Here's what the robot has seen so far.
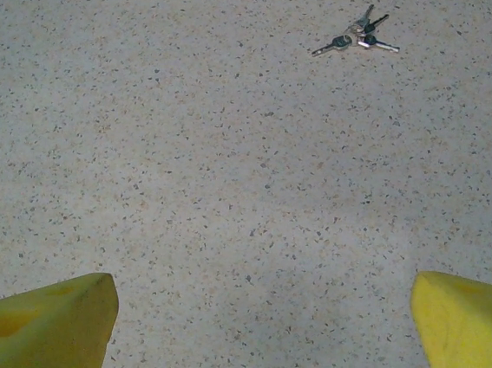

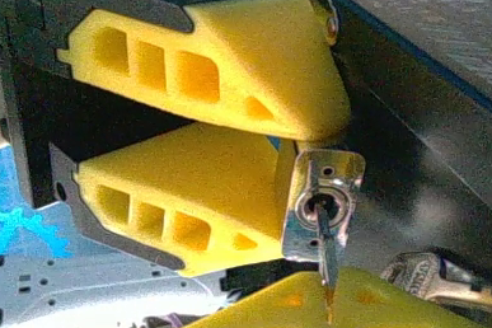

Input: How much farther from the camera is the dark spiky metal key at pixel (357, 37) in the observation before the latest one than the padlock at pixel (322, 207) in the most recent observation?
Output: 192 mm
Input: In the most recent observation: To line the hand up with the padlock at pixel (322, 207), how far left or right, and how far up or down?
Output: 1 mm left / 8 mm up
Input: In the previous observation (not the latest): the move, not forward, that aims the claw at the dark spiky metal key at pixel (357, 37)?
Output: 84 mm right / 41 mm up
